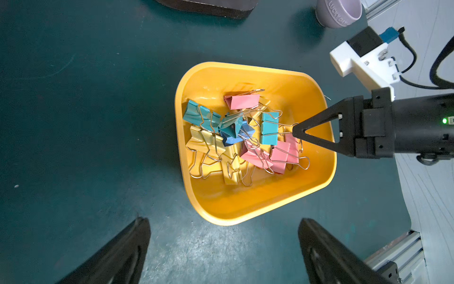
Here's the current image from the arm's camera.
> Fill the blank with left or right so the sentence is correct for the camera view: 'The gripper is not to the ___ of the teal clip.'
right
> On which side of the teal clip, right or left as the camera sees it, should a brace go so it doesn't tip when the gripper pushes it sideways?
right
